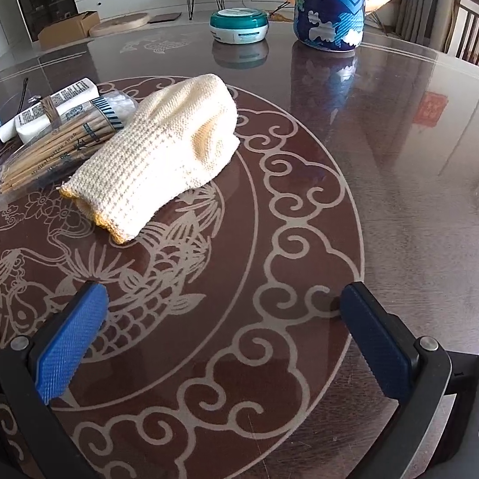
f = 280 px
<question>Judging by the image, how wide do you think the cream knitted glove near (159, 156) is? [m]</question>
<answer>0.052m</answer>
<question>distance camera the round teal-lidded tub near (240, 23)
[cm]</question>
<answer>27.0cm</answer>
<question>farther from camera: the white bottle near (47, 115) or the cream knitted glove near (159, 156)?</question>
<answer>the white bottle</answer>
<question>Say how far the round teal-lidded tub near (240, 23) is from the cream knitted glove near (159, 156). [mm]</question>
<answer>237mm</answer>
